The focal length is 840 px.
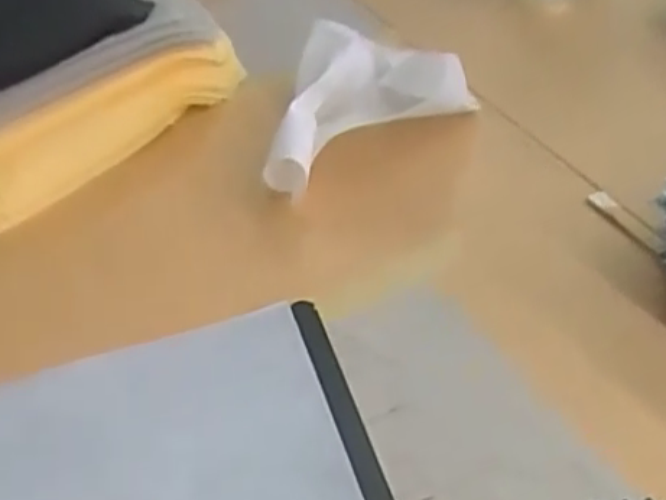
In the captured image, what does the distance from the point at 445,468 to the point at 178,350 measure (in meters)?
0.113

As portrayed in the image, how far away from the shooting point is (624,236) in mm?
369

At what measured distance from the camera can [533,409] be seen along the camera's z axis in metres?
0.309

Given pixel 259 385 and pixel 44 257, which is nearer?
pixel 259 385

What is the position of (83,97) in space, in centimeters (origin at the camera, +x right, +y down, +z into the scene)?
(-12.4, -7.6, 41.9)

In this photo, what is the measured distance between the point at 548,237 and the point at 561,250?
10 millimetres

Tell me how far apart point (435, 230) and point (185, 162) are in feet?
0.433

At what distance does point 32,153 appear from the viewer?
0.399 meters

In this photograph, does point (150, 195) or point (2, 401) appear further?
point (150, 195)

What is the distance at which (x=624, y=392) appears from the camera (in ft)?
1.036

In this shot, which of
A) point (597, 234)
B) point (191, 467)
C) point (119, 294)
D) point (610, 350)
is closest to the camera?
point (191, 467)

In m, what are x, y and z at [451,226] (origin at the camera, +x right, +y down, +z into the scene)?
(0.055, -0.011, 0.390)

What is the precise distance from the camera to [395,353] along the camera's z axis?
13.20 inches

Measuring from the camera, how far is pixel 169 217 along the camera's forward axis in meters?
0.409

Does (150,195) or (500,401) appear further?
(150,195)

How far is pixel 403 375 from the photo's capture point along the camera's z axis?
0.327 m

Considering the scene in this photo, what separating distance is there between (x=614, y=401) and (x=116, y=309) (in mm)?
237

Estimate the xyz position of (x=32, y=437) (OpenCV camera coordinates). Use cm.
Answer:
(-11.1, 6.9, 31.5)

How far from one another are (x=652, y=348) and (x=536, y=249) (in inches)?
2.71

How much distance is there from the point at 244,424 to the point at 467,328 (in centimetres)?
9.9

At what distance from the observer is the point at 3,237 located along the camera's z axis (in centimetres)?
39.3

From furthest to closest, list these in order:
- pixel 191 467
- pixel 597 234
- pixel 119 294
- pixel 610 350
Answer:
pixel 119 294 → pixel 597 234 → pixel 610 350 → pixel 191 467

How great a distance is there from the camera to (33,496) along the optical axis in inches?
11.67
